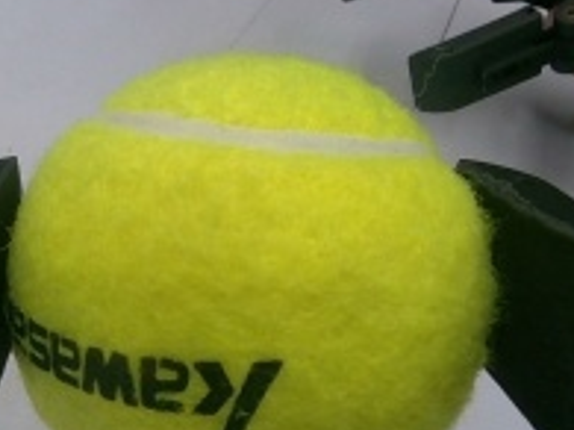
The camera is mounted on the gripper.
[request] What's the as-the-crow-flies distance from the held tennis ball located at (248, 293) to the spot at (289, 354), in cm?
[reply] 0.9
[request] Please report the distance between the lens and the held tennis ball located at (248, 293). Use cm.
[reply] 6.9
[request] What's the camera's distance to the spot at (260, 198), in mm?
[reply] 71
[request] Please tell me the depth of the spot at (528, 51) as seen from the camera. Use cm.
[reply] 21.8
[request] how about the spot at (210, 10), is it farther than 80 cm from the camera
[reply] No
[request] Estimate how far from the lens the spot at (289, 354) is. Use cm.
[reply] 7.1
